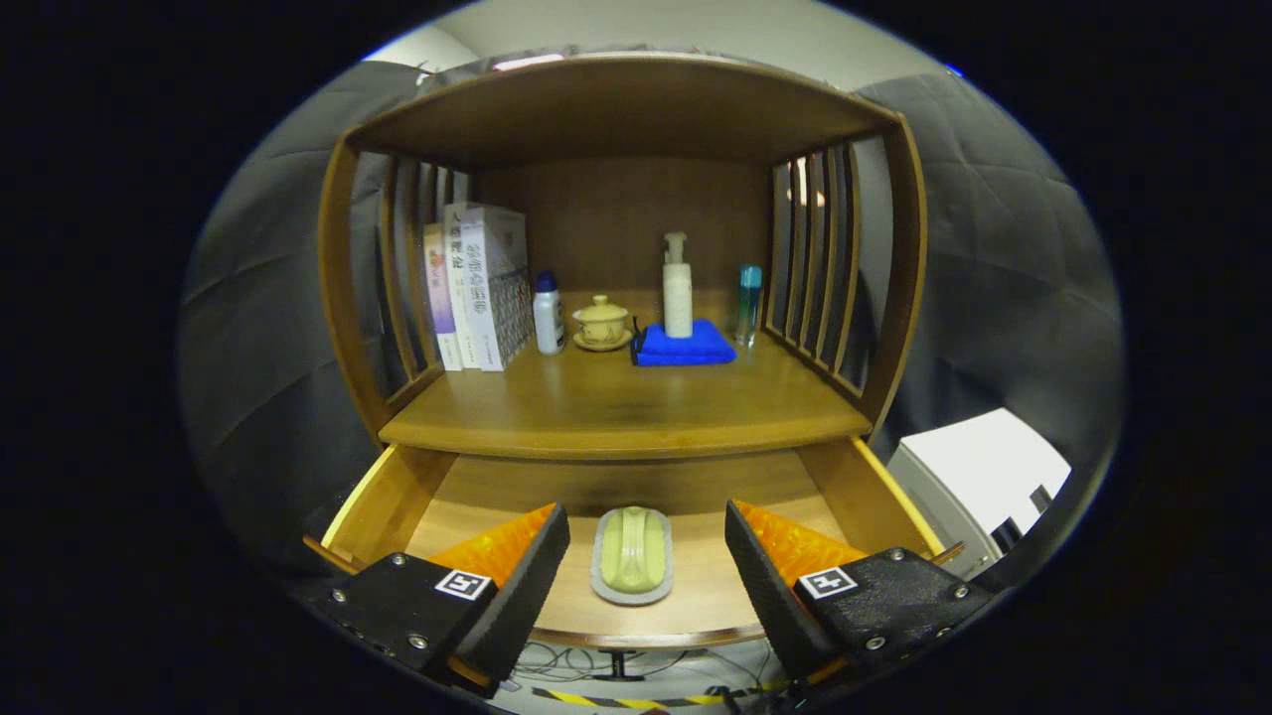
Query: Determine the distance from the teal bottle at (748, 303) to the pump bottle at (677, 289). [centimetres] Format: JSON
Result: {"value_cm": 11}
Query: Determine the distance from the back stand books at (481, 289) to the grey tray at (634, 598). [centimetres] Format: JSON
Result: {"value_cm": 42}
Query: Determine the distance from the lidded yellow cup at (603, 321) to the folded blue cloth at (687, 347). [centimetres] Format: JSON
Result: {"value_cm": 12}
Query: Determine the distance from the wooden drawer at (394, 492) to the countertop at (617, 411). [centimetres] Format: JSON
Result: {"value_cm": 27}
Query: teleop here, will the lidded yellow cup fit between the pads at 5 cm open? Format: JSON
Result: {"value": false}
